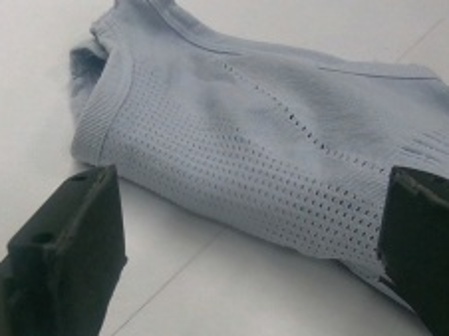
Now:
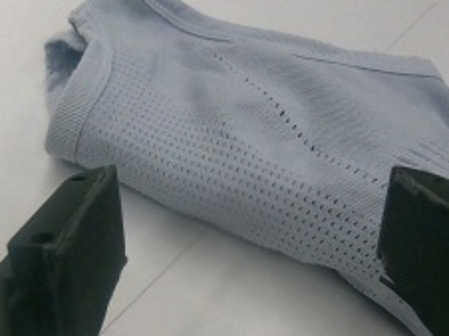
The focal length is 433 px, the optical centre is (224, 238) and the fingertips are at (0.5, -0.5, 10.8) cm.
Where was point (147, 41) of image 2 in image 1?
[163, 53]
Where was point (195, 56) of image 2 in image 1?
[207, 68]
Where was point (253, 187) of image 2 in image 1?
[268, 185]
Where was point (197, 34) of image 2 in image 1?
[208, 48]
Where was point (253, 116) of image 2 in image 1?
[264, 120]
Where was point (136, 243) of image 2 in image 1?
[153, 243]
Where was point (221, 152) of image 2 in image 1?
[237, 155]
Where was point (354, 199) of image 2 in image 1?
[364, 189]
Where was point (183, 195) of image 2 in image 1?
[201, 196]
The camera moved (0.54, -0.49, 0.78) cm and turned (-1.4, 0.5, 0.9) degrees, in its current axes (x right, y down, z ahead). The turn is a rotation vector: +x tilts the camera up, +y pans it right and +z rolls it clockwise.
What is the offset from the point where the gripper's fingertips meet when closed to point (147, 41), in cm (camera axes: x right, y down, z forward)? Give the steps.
Match in image 1: (163, 53)
Lens distortion: small
With the camera's turn undone = (163, 53) rotated by (1.4, -0.5, -0.9) degrees = (155, 41)
Parallax in x = 155 - 147 = 8 px, too small to triangulate
Depth by eye ≈ 22.4 cm
Right of the camera = (x - centre x) × depth / focal length = (147 - 224) × 22.4 / 433 = -4.0 cm
Down from the camera = (y - centre y) × depth / focal length = (41 - 238) × 22.4 / 433 = -10.2 cm
From the fingertips = (right, down, depth) - fingertips = (-4.0, -10.2, 22.4) - (0.5, -0.5, 10.8) = (-4.5, -9.7, 11.6) cm
Between the fingers? no
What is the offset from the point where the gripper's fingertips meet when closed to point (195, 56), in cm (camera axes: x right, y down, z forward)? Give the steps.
Match in image 1: (207, 68)
Lens distortion: small
With the camera's turn undone = (207, 68) rotated by (1.4, -0.5, -0.9) degrees = (200, 56)
Parallax in x = 200 - 195 = 5 px, too small to triangulate
Depth by eye ≈ 22.3 cm
Right of the camera = (x - centre x) × depth / focal length = (195 - 224) × 22.3 / 433 = -1.5 cm
Down from the camera = (y - centre y) × depth / focal length = (56 - 238) × 22.3 / 433 = -9.4 cm
From the fingertips = (right, down, depth) - fingertips = (-1.5, -9.4, 22.3) - (0.5, -0.5, 10.8) = (-2.0, -8.9, 11.5) cm
Between the fingers? no
